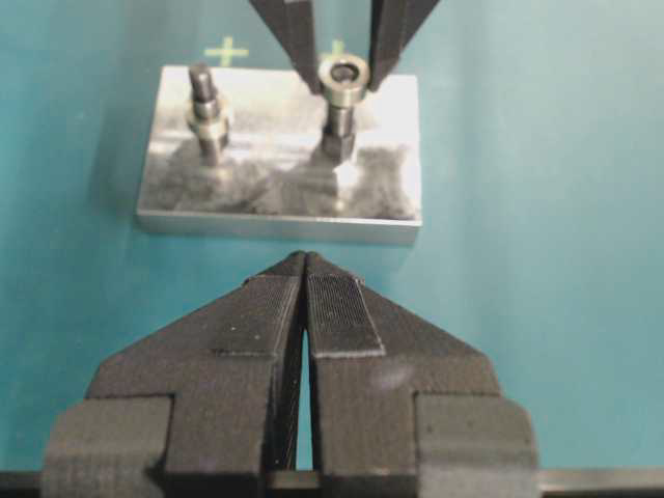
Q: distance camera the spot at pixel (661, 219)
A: It's roughly 377 millimeters from the lens.
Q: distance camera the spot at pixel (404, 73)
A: It's roughly 428 millimeters from the lens.
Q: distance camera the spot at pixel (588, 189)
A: It's roughly 387 millimeters from the lens.
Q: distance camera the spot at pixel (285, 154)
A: It's roughly 369 millimeters from the lens.
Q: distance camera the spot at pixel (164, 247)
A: It's roughly 365 millimeters from the lens.
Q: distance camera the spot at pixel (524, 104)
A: It's roughly 417 millimeters from the lens.
